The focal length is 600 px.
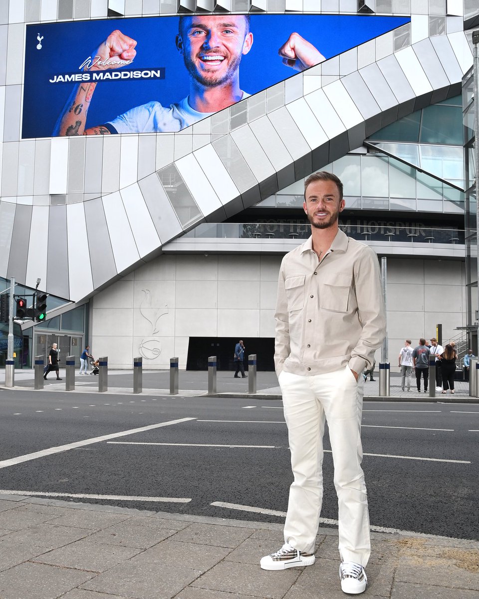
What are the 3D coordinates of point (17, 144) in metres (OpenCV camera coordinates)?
(-13.37, -9.32, 35.84)

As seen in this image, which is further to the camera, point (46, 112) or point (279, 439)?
point (46, 112)

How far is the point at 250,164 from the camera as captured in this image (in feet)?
109

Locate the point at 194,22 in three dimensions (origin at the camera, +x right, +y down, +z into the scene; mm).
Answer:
(-2637, -16366, 35188)

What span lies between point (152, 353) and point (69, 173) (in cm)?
1163

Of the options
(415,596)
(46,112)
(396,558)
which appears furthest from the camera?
(46,112)

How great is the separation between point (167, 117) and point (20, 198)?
9.95 m

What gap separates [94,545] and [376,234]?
30.9 meters

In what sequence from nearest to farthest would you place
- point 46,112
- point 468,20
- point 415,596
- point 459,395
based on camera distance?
point 415,596 → point 459,395 → point 468,20 → point 46,112

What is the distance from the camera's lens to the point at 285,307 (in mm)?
3516

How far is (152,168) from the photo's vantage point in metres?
34.0

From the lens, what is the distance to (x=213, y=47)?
35094mm

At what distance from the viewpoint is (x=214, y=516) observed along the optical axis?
4.32m

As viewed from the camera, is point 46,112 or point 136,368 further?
point 46,112

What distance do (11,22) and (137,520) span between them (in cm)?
4029

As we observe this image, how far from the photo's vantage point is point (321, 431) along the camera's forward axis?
130 inches

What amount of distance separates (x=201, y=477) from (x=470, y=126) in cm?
2196

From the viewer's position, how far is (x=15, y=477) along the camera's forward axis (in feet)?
18.7

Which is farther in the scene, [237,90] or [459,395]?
[237,90]

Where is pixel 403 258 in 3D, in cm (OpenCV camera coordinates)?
(939, -235, 3403)

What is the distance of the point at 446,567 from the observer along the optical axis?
10.2 feet

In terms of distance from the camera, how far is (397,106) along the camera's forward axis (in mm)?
34125

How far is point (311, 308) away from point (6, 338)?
95.6 ft
